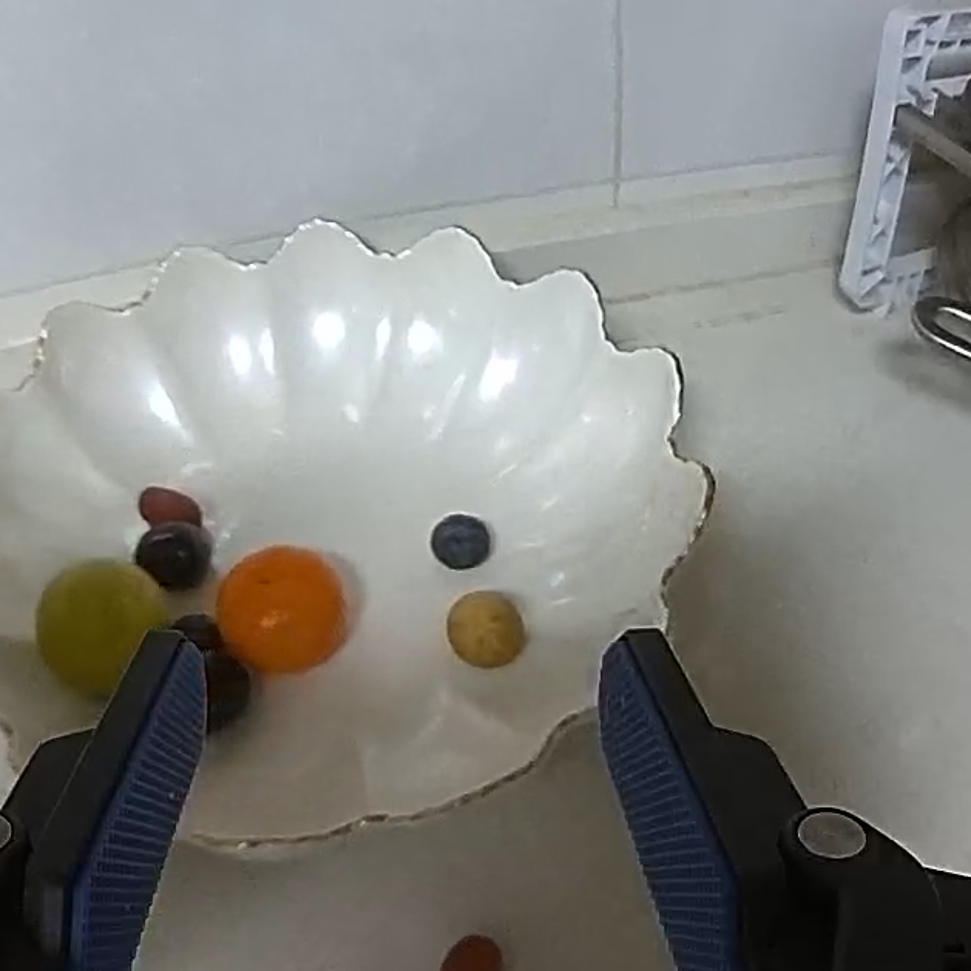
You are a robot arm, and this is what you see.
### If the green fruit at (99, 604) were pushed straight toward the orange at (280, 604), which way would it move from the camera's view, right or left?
right

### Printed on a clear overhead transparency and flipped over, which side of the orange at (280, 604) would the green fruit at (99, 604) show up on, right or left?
right

